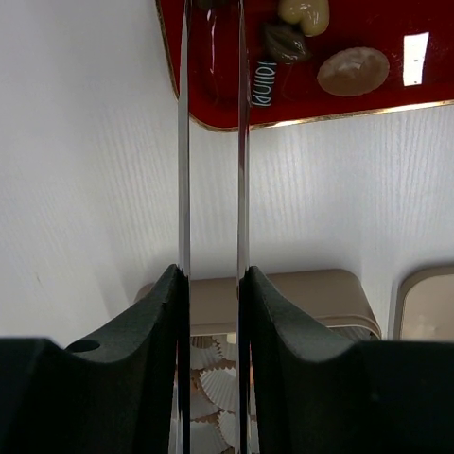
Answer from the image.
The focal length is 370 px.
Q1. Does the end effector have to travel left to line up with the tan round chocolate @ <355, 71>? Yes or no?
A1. no

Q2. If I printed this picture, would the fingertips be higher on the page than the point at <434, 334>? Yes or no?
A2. yes

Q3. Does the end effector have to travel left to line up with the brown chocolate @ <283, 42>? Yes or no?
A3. no

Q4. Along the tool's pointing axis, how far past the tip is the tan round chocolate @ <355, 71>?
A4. 11.1 cm

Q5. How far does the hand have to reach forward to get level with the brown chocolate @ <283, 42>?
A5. 12.4 cm

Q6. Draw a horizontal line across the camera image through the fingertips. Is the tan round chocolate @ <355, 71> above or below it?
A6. above

